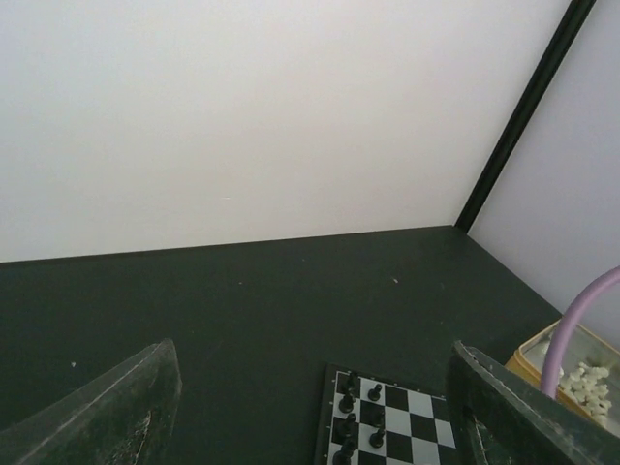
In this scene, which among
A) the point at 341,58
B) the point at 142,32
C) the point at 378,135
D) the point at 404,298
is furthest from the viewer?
the point at 378,135

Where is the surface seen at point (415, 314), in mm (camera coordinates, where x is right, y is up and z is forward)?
(175, -134, 643)

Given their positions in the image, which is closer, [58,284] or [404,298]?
[58,284]

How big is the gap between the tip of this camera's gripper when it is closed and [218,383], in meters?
0.406

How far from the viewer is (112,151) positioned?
536mm

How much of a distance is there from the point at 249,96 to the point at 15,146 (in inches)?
12.37

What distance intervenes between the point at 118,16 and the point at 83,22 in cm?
3.9

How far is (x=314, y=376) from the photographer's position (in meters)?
0.497

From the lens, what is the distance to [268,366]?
0.492 meters

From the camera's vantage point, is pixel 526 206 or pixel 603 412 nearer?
pixel 603 412

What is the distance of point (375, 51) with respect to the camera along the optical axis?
0.610 m

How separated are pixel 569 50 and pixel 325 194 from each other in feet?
1.845

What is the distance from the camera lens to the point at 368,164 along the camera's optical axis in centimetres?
75.0

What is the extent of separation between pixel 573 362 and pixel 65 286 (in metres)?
0.794

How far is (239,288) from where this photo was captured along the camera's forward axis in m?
0.598

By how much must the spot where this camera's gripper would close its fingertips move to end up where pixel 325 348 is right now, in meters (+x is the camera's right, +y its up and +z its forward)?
(0.020, -0.127, 0.444)

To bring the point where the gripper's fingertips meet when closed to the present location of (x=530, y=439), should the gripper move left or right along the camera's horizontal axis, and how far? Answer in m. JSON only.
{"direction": "right", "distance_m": 0.034}

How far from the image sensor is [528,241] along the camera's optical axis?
33.41 inches

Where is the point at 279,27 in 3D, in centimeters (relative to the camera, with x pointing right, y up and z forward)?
(-4.5, 29.0, 52.7)

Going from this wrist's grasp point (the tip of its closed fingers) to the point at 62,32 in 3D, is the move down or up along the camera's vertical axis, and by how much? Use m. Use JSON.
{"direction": "up", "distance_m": 0.267}

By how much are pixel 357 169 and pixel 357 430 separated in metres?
0.476

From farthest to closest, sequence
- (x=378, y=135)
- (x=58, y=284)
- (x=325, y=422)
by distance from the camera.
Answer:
(x=378, y=135) → (x=58, y=284) → (x=325, y=422)

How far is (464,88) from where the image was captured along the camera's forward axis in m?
0.735

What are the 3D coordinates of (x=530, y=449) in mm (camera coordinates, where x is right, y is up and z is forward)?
(35, -34, 60)

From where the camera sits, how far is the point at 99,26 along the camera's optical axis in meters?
0.444

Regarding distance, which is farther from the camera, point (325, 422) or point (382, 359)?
point (382, 359)

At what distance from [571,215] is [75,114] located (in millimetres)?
889
